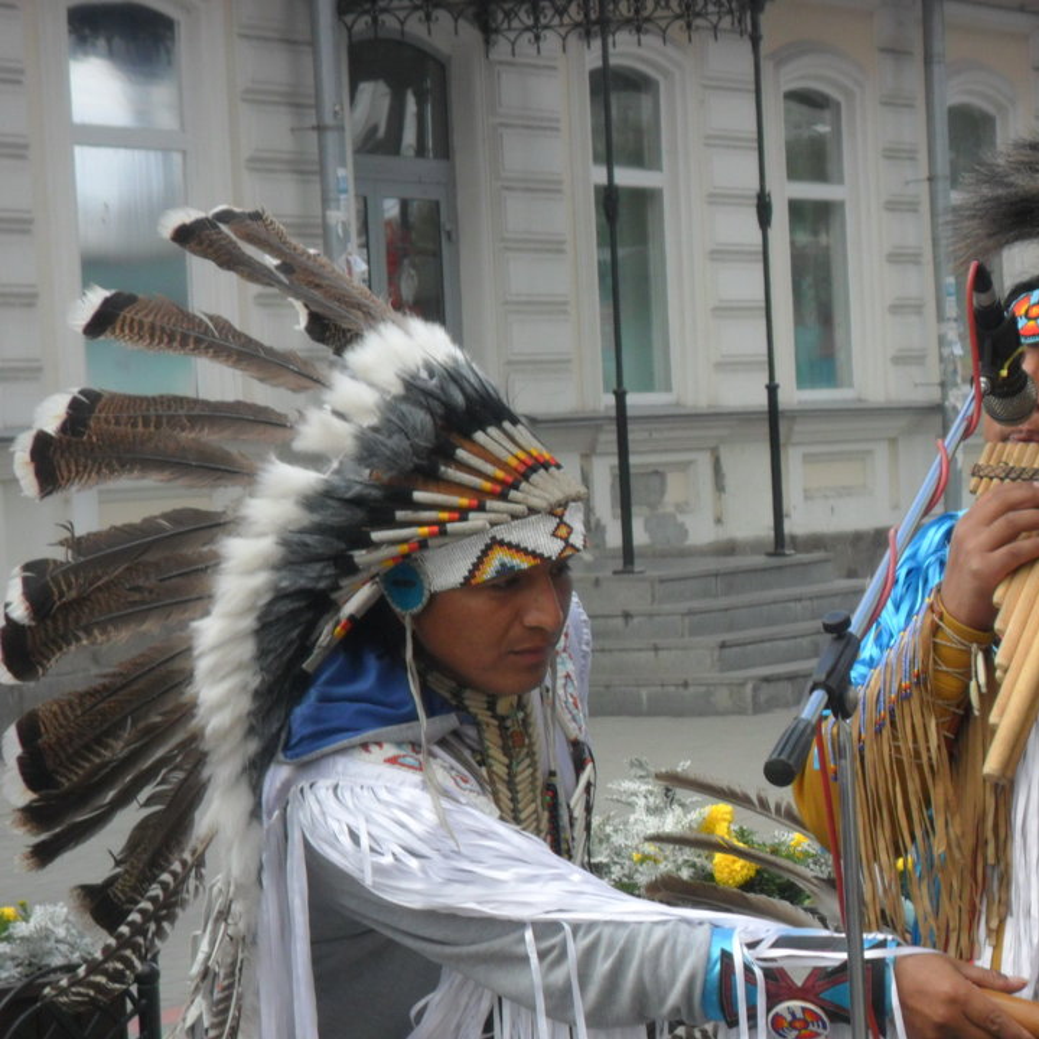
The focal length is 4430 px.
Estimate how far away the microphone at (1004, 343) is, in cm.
485.9
